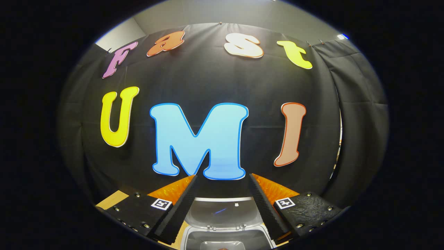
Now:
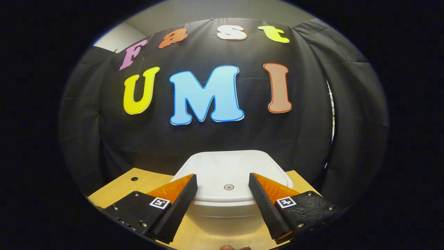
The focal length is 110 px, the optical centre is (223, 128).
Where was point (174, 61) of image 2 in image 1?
[160, 81]
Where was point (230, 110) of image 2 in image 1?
[228, 168]
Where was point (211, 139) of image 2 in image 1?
[201, 192]
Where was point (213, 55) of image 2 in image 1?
[214, 78]
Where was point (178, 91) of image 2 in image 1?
[160, 133]
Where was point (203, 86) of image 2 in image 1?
[195, 134]
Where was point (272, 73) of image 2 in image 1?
[289, 117]
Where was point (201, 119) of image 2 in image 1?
[191, 174]
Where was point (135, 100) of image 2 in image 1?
[111, 128]
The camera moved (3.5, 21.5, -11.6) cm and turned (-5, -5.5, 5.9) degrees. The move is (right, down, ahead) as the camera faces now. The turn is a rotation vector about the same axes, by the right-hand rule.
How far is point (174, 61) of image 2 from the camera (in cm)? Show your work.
Same point in image 1: (160, 81)
Lens distortion: too large to triangulate
Depth: about 46.8 cm
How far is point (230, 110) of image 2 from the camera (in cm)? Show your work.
Same point in image 1: (228, 168)
Lens distortion: too large to triangulate
Depth: about 48.5 cm
